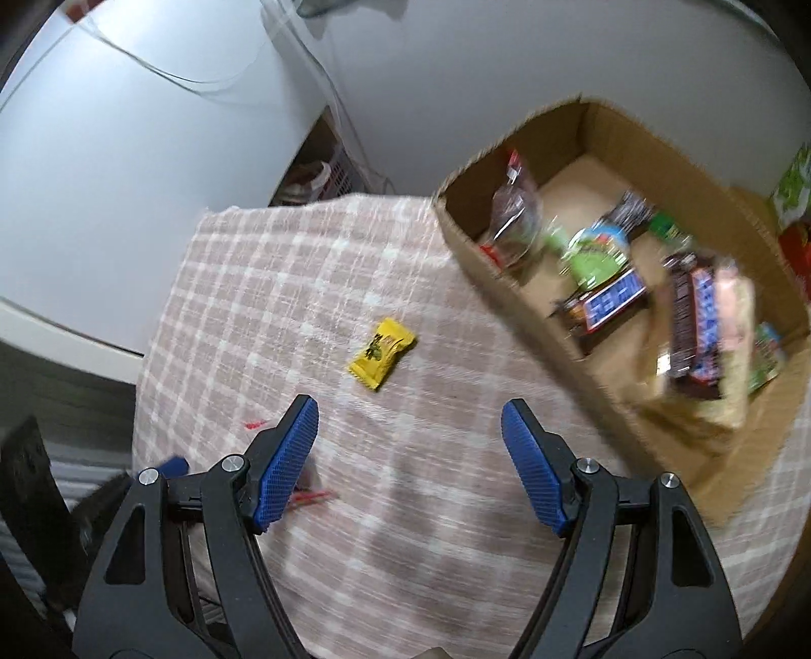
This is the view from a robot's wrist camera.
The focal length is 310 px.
Tip to tip, the small yellow snack packet measures about 47 mm.
The depth of the small yellow snack packet is 208 mm.
A grasp on the small yellow snack packet requires a jaw opening of about 22 mm.
The cardboard box near <584, 152> appears at a camera distance of 207 mm.
